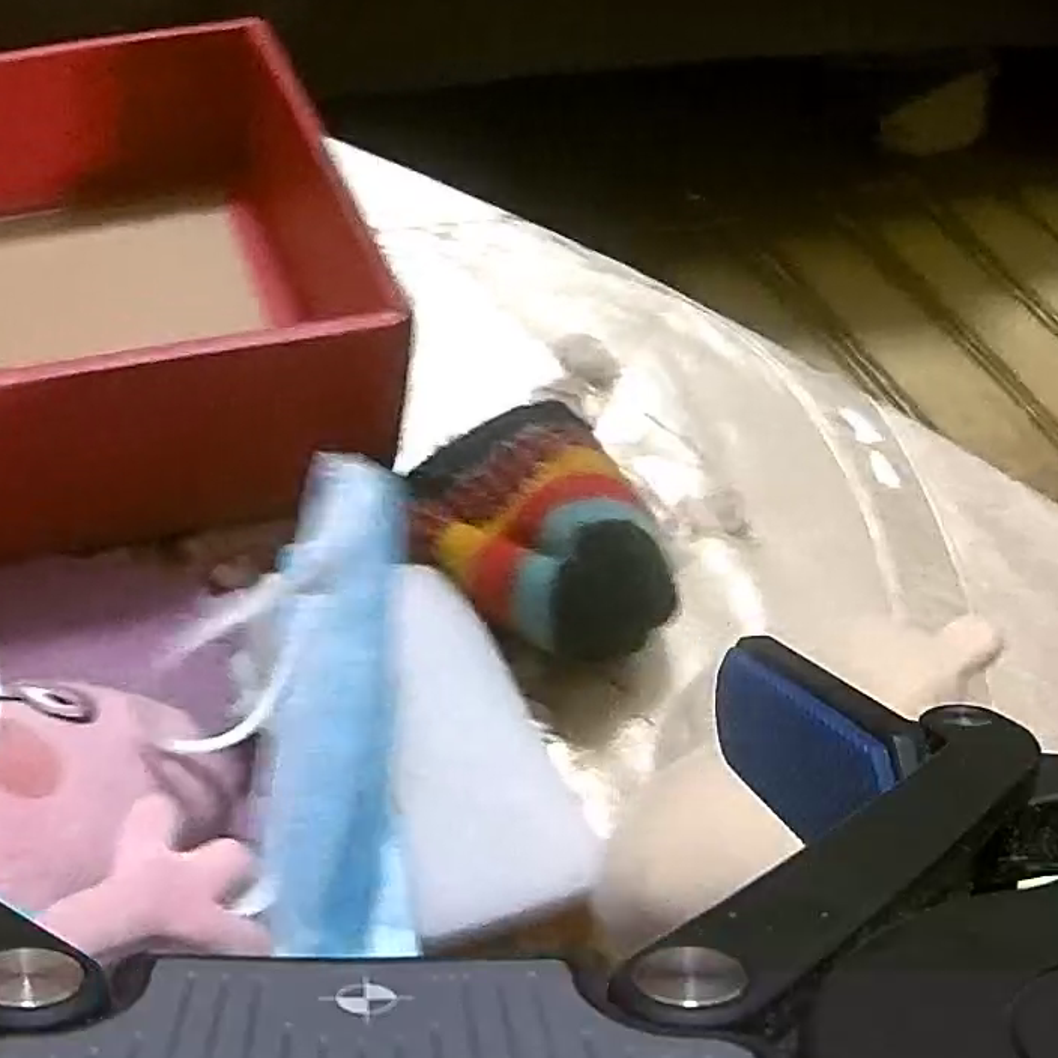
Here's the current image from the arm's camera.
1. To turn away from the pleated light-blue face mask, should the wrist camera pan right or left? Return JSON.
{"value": "right"}
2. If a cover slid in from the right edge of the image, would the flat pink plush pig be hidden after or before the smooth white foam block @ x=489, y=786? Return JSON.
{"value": "after"}
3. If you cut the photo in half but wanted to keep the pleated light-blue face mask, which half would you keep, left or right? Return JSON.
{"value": "left"}
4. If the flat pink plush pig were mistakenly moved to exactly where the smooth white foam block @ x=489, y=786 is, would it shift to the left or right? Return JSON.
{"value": "right"}
